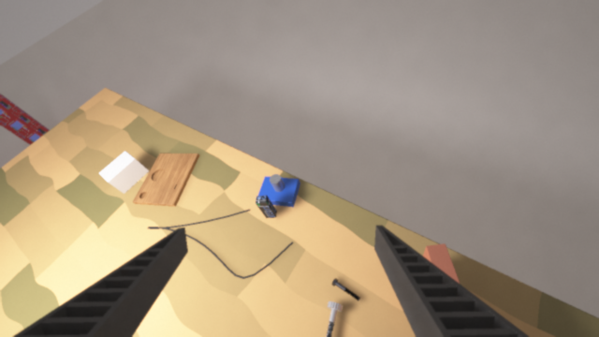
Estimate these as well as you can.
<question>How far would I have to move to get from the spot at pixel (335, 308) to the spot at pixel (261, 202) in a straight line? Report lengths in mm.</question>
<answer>179</answer>
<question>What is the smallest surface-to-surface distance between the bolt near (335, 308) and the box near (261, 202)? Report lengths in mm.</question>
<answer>158</answer>
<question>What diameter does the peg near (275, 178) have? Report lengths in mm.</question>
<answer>19</answer>
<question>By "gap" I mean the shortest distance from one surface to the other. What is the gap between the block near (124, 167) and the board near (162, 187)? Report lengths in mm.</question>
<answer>10</answer>
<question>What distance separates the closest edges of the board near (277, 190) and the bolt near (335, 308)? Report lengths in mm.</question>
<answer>160</answer>
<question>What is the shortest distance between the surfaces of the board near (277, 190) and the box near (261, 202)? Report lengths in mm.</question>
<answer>10</answer>
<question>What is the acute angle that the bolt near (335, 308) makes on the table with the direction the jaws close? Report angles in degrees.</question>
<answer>72</answer>
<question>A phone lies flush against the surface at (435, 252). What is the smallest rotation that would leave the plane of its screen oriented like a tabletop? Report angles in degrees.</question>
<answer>0</answer>
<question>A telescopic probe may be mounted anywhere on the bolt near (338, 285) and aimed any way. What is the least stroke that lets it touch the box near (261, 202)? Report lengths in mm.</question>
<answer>139</answer>
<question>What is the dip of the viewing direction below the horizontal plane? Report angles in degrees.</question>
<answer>52</answer>
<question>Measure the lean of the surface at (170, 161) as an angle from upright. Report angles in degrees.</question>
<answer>90</answer>
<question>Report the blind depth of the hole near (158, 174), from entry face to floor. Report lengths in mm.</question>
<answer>5</answer>
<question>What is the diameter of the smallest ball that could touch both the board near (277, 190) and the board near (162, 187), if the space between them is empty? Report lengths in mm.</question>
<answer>168</answer>
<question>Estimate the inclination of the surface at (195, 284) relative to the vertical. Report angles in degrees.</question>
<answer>90</answer>
